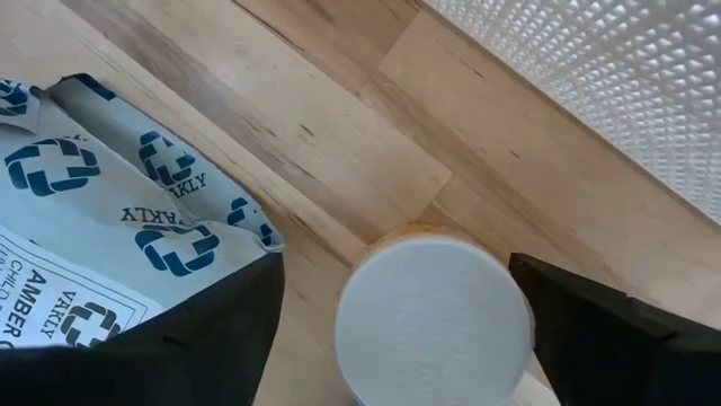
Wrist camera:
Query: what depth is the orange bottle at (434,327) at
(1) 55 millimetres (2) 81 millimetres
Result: 2
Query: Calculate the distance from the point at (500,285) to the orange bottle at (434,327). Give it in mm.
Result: 17 millimetres
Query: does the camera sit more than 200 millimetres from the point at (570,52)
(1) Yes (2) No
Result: 2
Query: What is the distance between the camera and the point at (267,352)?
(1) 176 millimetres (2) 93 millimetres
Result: 2
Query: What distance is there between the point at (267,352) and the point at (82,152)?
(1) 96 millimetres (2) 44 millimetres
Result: 1
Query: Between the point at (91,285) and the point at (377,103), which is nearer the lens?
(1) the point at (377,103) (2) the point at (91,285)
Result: 2
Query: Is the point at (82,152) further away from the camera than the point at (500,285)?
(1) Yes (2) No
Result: 1
